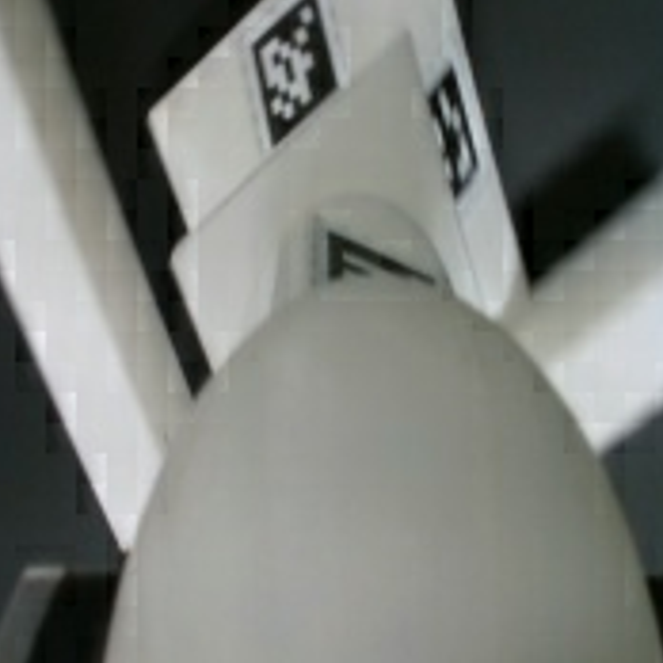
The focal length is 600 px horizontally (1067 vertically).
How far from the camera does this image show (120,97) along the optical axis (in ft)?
0.598

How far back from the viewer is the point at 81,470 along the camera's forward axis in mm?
210

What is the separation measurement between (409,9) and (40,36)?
0.341 feet

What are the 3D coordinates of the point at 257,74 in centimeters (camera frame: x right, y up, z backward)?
(-2.1, 4.0, -16.6)

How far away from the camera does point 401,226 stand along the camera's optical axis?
11.6cm

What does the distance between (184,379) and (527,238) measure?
0.114 metres

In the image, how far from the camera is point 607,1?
17.5 cm

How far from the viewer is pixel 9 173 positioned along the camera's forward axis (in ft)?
0.513

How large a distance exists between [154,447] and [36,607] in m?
0.090

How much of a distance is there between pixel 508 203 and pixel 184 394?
0.110 m

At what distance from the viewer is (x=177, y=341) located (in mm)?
199

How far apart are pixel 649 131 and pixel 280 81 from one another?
112 mm

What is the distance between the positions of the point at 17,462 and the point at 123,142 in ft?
0.253

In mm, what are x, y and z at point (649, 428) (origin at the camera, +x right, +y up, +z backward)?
(107, -18, -204)

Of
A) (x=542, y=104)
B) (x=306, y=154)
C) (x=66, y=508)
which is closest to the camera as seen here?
(x=306, y=154)

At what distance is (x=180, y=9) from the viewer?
0.579ft

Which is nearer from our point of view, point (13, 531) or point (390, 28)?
point (390, 28)

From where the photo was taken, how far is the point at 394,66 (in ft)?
0.387

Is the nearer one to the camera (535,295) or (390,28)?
(390,28)

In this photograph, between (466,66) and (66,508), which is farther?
(66,508)

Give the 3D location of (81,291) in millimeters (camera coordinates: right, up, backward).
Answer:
(-68, 6, -163)

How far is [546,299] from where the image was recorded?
0.612 feet

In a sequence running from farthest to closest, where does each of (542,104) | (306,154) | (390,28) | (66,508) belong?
1. (66,508)
2. (542,104)
3. (390,28)
4. (306,154)
